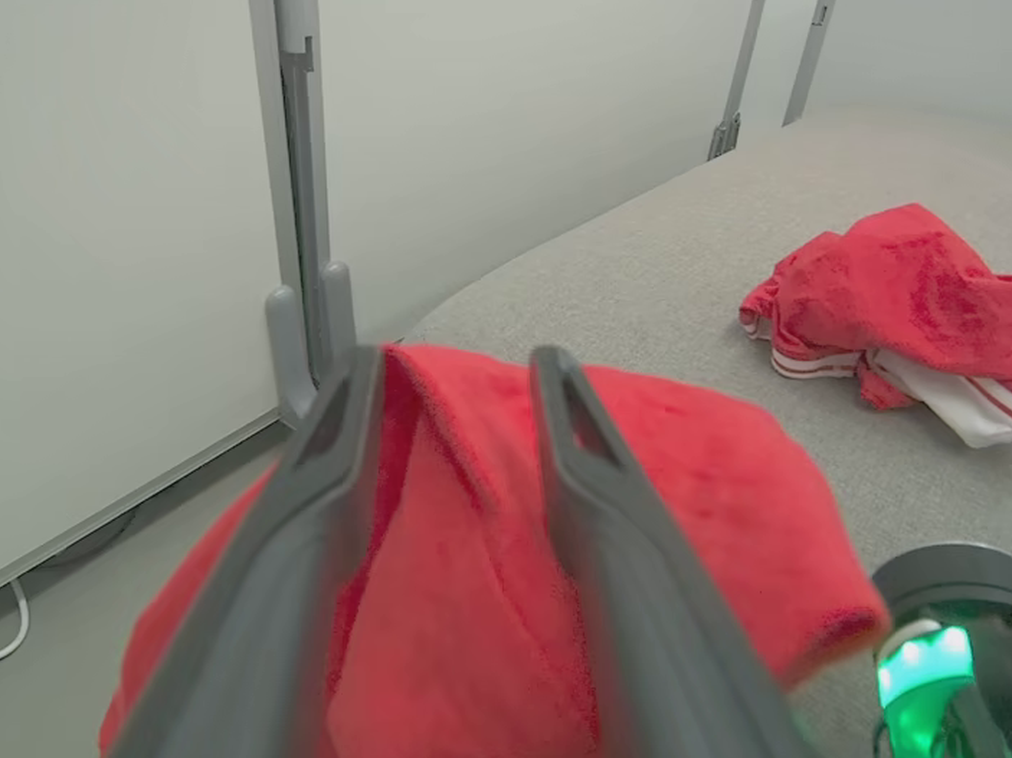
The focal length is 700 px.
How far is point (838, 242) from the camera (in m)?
0.46
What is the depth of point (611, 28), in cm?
107.6
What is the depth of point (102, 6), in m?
0.54
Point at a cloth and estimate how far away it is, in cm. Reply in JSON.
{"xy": [887, 311], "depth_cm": 43.1}
